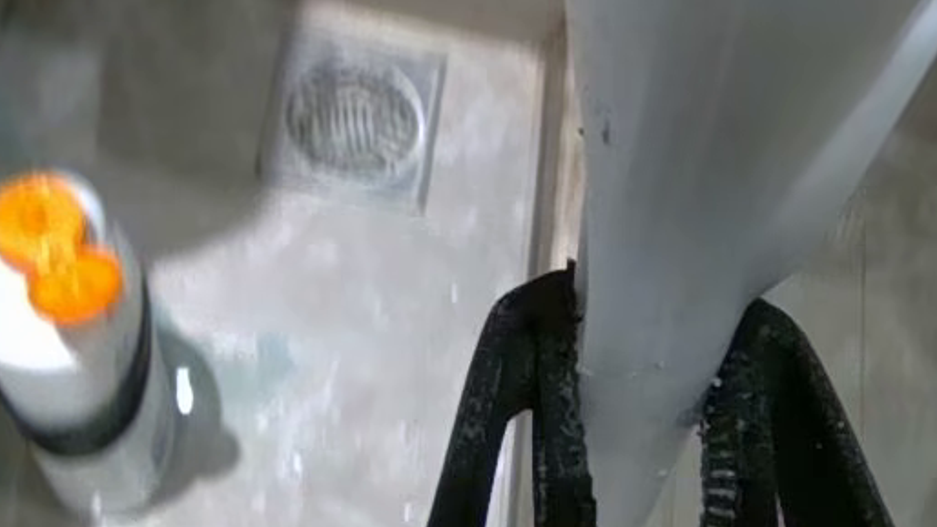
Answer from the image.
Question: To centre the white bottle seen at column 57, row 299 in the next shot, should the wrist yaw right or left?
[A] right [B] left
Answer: B

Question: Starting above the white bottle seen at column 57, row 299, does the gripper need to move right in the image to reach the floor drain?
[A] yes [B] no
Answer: A

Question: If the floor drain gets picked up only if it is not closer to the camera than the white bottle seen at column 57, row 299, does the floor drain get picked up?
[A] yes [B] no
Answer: A

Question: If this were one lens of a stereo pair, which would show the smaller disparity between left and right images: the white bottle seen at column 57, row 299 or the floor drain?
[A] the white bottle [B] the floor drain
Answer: B

